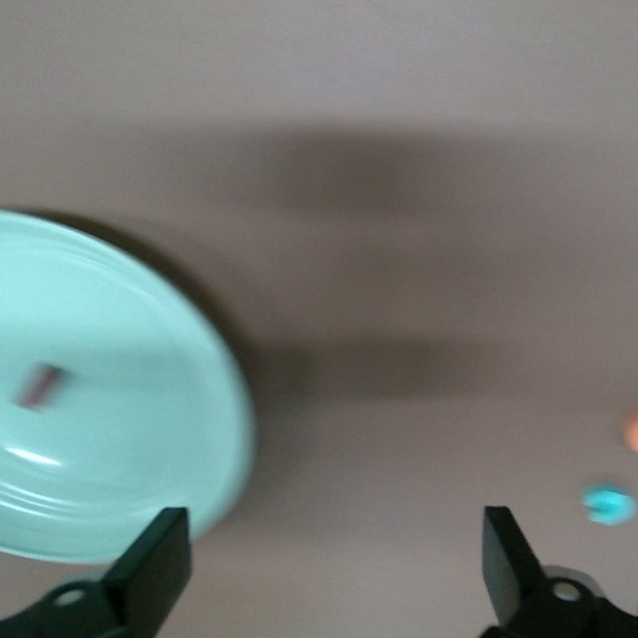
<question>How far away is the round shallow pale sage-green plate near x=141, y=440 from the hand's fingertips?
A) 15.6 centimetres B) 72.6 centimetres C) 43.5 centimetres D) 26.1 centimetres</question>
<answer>A)</answer>
